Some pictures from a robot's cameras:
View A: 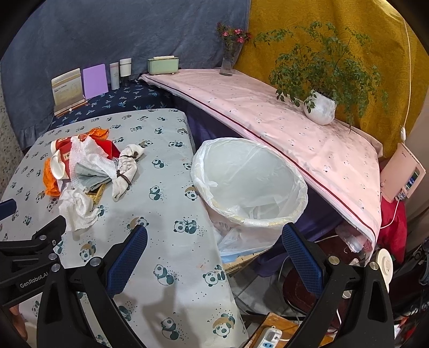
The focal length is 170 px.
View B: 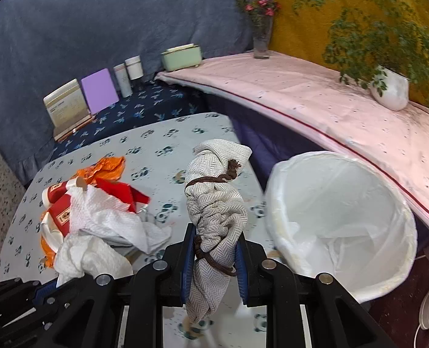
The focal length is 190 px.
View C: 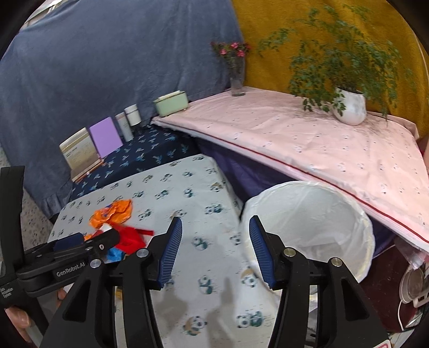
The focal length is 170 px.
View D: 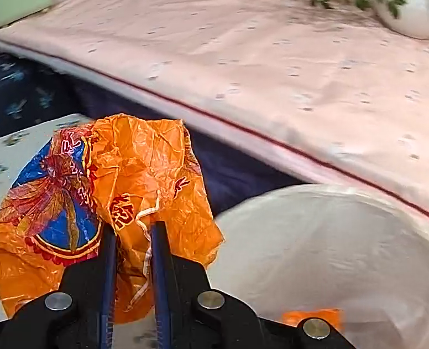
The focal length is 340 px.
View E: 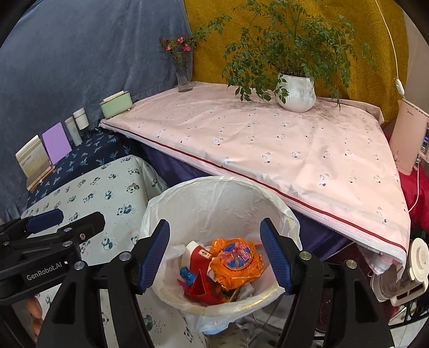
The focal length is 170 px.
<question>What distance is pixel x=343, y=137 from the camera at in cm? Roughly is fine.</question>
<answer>~38 centimeters</answer>
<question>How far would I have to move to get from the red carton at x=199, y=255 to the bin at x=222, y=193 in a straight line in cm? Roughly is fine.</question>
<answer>~14 centimeters</answer>
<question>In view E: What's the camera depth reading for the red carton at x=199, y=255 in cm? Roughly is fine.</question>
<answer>~32 centimeters</answer>
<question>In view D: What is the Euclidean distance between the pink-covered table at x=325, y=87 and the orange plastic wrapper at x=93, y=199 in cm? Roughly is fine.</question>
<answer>~35 centimeters</answer>
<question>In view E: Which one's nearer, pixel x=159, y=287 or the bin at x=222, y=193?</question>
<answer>pixel x=159, y=287</answer>
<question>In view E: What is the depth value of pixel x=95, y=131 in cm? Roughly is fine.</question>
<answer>~90 centimeters</answer>
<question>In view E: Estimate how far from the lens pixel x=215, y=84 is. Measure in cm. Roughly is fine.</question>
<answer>~104 centimeters</answer>
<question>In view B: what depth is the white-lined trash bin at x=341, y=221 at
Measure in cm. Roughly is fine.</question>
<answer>~34 centimeters</answer>
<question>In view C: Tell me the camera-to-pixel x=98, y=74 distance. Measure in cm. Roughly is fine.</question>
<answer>~64 centimeters</answer>
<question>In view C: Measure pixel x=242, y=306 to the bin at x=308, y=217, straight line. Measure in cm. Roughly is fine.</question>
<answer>~28 centimeters</answer>
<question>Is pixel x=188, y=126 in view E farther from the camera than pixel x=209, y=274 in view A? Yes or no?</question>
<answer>yes</answer>
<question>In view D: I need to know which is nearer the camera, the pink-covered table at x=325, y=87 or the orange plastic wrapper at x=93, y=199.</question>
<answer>the orange plastic wrapper</answer>
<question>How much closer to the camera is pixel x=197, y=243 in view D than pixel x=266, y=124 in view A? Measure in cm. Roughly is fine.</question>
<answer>34 centimeters</answer>
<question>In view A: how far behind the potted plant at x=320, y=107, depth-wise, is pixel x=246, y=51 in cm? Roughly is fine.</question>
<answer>~39 centimeters</answer>
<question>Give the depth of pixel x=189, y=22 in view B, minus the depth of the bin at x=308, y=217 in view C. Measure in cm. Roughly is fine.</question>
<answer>43 centimeters</answer>
